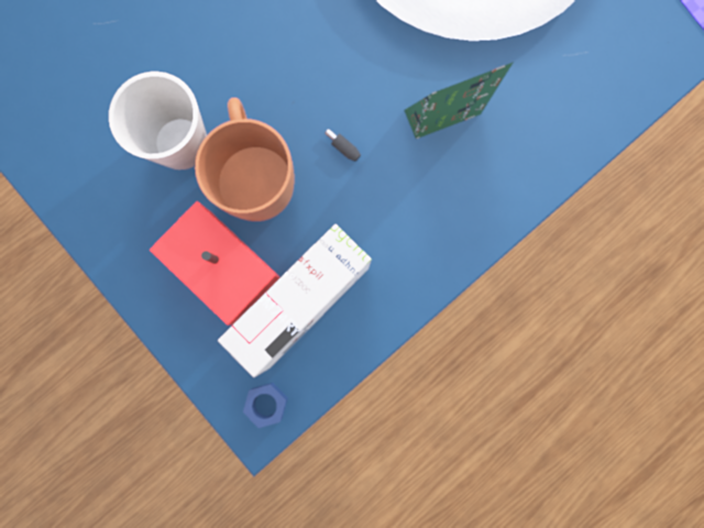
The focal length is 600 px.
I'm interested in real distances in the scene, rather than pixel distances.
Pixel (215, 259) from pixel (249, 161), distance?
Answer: 4.2 inches.
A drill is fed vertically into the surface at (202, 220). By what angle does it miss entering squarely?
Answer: 0°.
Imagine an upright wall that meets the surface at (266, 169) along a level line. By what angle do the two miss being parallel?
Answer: 90°.
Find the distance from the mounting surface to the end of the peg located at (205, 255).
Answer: 1.2 inches.
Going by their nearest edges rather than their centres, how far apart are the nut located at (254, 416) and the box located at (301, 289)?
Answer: 0.5 inches.
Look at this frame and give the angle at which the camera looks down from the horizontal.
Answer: 85°.
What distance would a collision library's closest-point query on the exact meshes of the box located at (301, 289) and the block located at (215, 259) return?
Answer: 0.3 inches.
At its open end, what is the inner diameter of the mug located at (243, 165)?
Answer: 2.8 inches.
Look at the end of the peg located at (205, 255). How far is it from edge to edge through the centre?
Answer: 0.3 inches.
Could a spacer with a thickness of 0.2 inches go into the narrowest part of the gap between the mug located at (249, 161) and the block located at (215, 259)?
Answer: Yes.
